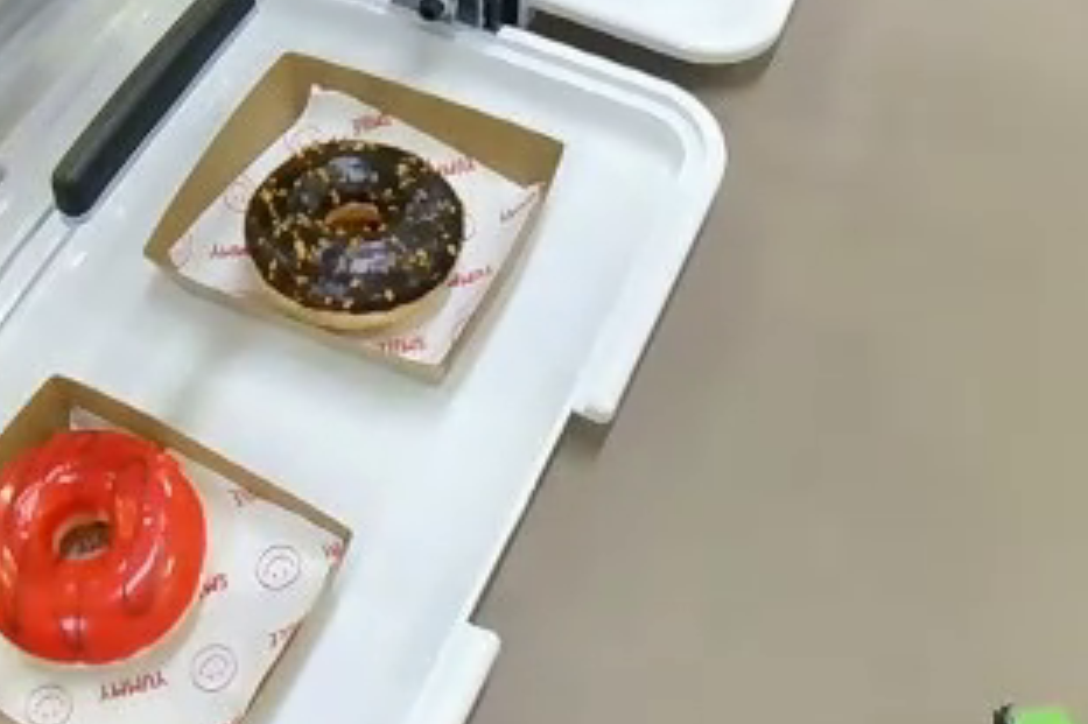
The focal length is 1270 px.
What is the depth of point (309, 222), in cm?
52.3
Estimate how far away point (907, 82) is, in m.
0.63
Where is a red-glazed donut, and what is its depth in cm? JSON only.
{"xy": [89, 536], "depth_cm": 46.0}
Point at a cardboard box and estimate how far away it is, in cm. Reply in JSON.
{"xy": [509, 148], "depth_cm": 56.7}
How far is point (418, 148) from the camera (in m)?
0.57
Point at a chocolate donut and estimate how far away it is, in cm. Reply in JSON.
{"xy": [351, 222], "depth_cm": 53.0}
